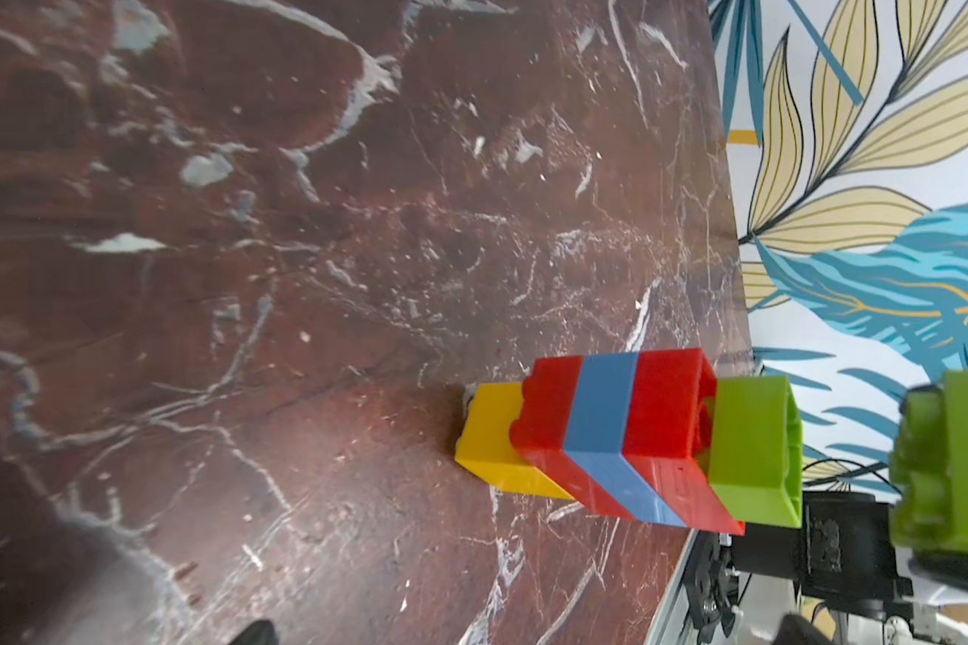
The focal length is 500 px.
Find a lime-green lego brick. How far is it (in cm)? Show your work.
Pixel: (955, 450)
Edges: (955, 372), (957, 551)
Size in the image = sqrt((957 - 955)**2 + (551 - 372)**2) = 179 px
Physical size ~ 3.3 cm
Depth = focal length * physical size / size in the image = 500 * 3.3 / 179 = 9.2 cm
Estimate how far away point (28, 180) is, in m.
0.10
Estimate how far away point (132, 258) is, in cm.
11.6
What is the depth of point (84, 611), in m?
0.11
